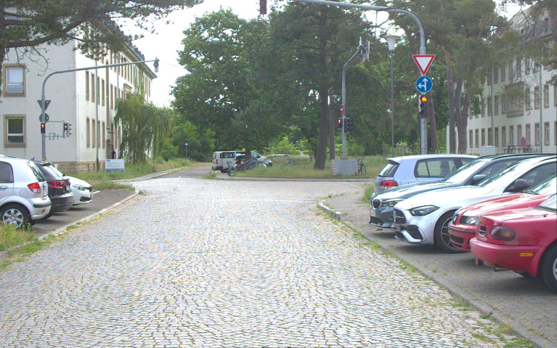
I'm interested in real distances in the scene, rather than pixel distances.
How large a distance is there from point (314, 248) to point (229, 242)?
159 cm

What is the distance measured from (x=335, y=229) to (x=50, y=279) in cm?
881

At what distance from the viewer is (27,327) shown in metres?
8.83

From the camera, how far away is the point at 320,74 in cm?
6218

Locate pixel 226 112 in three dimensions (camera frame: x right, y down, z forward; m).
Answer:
(-3.89, -4.49, 77.19)

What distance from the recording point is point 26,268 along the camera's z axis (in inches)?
529

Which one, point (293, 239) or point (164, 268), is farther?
point (293, 239)

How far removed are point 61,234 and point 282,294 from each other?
975cm

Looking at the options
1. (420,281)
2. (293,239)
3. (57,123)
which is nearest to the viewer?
(420,281)

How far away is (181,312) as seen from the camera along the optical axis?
935 centimetres

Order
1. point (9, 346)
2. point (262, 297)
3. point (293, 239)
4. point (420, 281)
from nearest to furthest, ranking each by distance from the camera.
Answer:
point (9, 346)
point (262, 297)
point (420, 281)
point (293, 239)

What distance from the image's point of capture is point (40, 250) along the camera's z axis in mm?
16287

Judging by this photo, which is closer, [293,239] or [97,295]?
[97,295]

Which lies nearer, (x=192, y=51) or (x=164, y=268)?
(x=164, y=268)

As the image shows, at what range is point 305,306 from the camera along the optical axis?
9.88 metres

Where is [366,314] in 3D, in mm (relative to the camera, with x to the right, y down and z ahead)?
(855, 1357, 9422)

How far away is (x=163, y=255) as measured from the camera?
567 inches

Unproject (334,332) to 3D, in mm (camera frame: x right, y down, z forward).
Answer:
(504, 1394, 8612)

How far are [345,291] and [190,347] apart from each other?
3485 millimetres

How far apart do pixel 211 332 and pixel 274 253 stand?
258 inches

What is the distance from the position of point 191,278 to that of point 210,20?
67785 millimetres

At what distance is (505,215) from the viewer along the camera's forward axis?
447 inches

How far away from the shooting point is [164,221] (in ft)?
71.9
